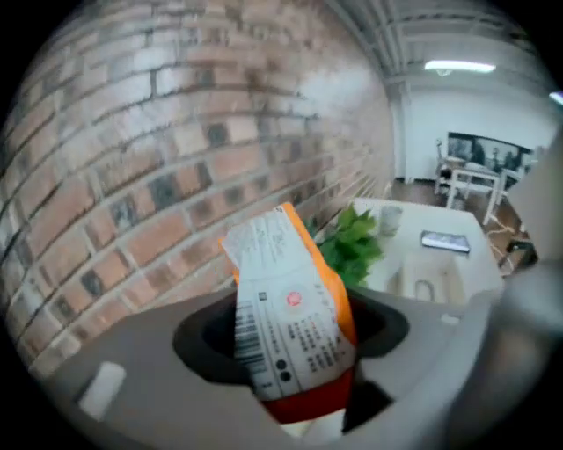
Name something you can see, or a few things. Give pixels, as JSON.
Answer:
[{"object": "tissue pack", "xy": [291, 307]}]

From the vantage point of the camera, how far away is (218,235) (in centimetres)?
21.9
